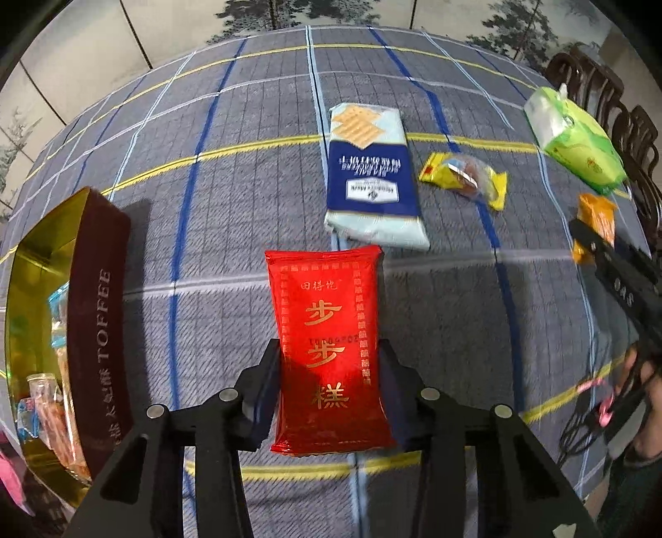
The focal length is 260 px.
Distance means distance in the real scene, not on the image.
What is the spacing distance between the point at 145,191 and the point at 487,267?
0.266m

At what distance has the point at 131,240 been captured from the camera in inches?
5.94

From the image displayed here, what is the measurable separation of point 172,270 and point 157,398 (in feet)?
0.272

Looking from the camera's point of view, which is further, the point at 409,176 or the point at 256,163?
the point at 256,163

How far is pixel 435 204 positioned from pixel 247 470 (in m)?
0.200

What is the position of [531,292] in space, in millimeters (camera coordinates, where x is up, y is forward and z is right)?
(-8, 134, 137)

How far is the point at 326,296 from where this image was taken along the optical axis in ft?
0.387

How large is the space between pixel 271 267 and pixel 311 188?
0.065 meters

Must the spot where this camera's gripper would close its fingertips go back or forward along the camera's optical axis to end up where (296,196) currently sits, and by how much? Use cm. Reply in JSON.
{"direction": "forward", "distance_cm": 2.6}

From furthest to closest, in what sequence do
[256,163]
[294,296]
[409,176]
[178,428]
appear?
[256,163] > [409,176] > [294,296] > [178,428]

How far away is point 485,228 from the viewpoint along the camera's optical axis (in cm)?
14.9

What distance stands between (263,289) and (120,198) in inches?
6.95

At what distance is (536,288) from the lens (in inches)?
5.31

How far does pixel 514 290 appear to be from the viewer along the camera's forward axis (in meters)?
0.135

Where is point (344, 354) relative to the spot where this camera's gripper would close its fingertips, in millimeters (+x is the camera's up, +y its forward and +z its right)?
(2, -21, 7)

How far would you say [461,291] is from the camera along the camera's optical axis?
0.137 metres

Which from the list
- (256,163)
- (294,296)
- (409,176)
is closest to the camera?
(294,296)

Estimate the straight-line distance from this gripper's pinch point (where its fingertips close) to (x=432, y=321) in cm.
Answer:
5.9

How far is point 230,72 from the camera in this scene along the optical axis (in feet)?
0.716

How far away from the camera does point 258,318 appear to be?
0.439 feet

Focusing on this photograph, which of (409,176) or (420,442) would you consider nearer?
(420,442)

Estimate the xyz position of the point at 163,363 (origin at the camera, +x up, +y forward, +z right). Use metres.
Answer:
(-0.050, 0.125, -0.101)

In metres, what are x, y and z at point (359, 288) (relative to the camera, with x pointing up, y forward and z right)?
(-0.003, 0.120, 0.014)

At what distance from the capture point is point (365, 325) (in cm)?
11.4

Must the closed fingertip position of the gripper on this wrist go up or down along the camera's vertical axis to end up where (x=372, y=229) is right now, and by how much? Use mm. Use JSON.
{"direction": "up", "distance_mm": 63}
